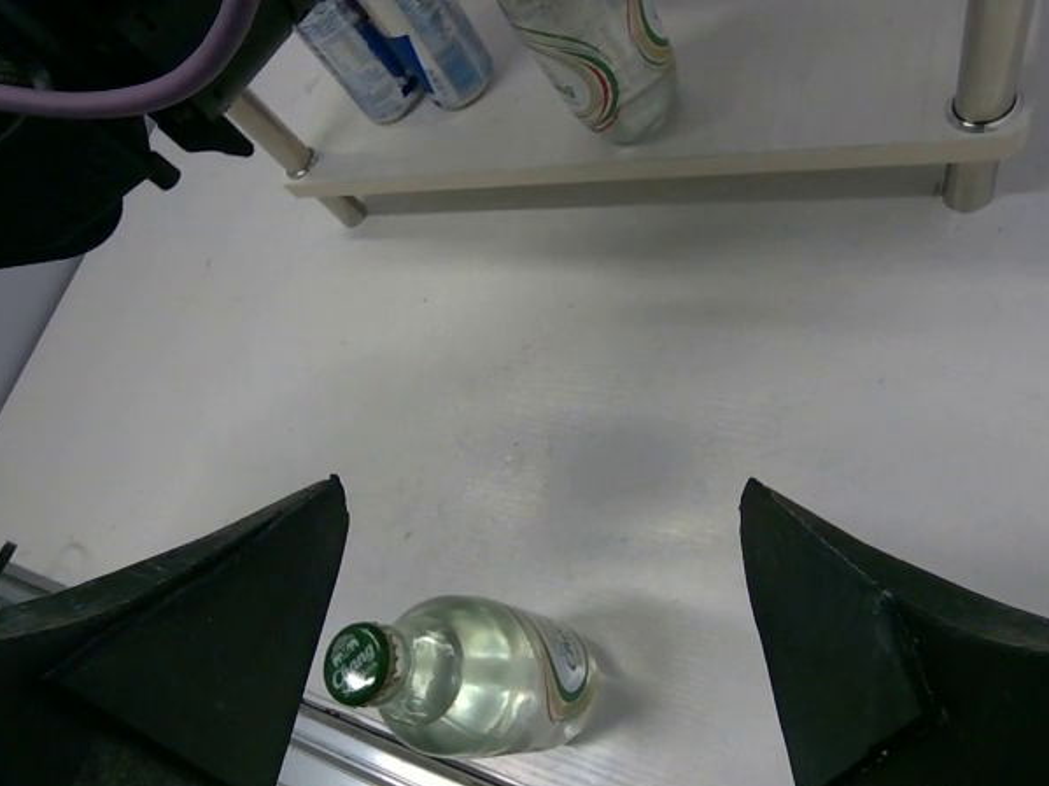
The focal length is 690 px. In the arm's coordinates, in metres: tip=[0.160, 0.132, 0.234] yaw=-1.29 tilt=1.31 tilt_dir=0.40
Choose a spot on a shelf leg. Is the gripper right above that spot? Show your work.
Shelf leg: at (995, 35)
Spot straight below the gripper: (743, 621)
Error right in the image ≈ 0.145 m
Error up in the image ≈ 0.213 m
Image right, in the arm's axes = (cos(yaw), sin(yaw)) = (cos(-1.29), sin(-1.29)) = (0.277, -0.961)
Image up, in the arm's axes = (-sin(yaw), cos(yaw)) = (0.961, 0.277)
Move = error right × image right + error up × image up = 0.145 × (0.277, -0.961) + 0.213 × (0.961, 0.277) = (0.245, -0.080) m
Target = tip + move = (0.160, 0.132) + (0.245, -0.080) = (0.405, 0.052) m
Length of the move = √(0.245² + (-0.080)²) = 0.258 m
Lined up (within 0.02 m)? 0.258 ≥ 0.02, so no
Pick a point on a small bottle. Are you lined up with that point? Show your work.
Small bottle: at (470, 674)
Spot straight below the gripper: (743, 621)
Error right in the image ≈ -0.079 m
Error up in the image ≈ -0.030 m
Image right, in the arm's axes = (cos(yaw), sin(yaw)) = (cos(-1.29), sin(-1.29)) = (0.277, -0.961)
Image up, in the arm's axes = (-sin(yaw), cos(yaw)) = (0.961, 0.277)
Move = error right × image right + error up × image up = -0.079 × (0.277, -0.961) + (-0.030) × (0.961, 0.277) = (-0.051, 0.068) m
Target = tip + move = (0.160, 0.132) + (-0.051, 0.068) = (0.109, 0.200) m
Length of the move = √((-0.051)² + 0.068²) = 0.085 m
Lined up (within 0.02 m)? 0.085 ≥ 0.02, so no
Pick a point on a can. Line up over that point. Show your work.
Can: at (431, 34)
Spot straight below the gripper: (743, 621)
Error right in the image ≈ -0.137 m
Error up in the image ≈ 0.348 m
Image right, in the arm's axes = (cos(yaw), sin(yaw)) = (cos(-1.29), sin(-1.29)) = (0.277, -0.961)
Image up, in the arm's axes = (-sin(yaw), cos(yaw)) = (0.961, 0.277)
Move = error right × image right + error up × image up = -0.137 × (0.277, -0.961) + 0.348 × (0.961, 0.277) = (0.296, 0.228) m
Target = tip + move = (0.160, 0.132) + (0.296, 0.228) = (0.456, 0.360) m
Length of the move = √(0.296² + 0.228²) = 0.374 m
Lined up already (within 0.02 m)? 0.374 ≥ 0.02, so no
